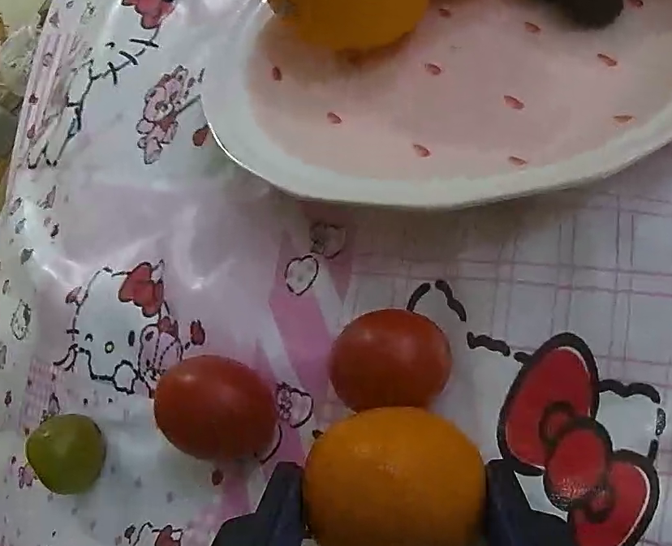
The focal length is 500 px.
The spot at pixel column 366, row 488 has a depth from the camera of 3.8 in.
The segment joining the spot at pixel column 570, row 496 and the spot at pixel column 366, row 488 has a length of 2.0 in.
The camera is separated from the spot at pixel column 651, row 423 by 3.9 in.
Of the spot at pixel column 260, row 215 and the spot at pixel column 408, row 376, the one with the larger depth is the spot at pixel column 260, row 215.
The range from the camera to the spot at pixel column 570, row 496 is 4.0 in.
